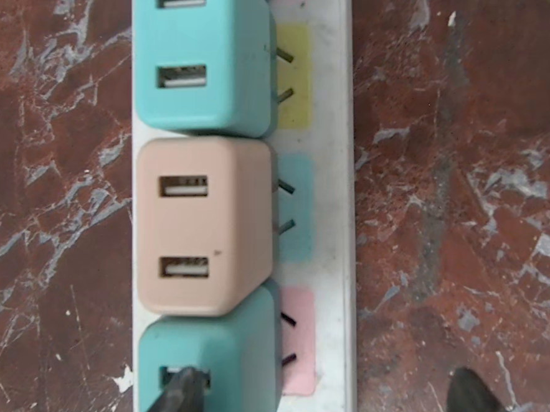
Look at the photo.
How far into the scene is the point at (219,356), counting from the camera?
About 106 millimeters.
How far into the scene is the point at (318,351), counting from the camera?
About 148 millimeters.
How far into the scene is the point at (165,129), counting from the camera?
About 105 millimeters.
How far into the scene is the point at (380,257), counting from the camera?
About 170 millimeters.
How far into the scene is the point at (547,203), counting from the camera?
About 152 millimeters.
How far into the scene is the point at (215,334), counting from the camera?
About 106 millimeters.
